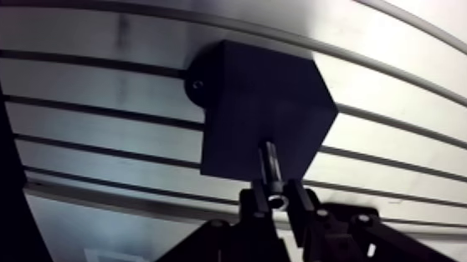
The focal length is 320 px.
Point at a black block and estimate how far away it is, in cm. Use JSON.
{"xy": [261, 105], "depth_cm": 18.7}
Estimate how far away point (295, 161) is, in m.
0.217
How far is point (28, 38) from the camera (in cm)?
21.7
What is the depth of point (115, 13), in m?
0.210
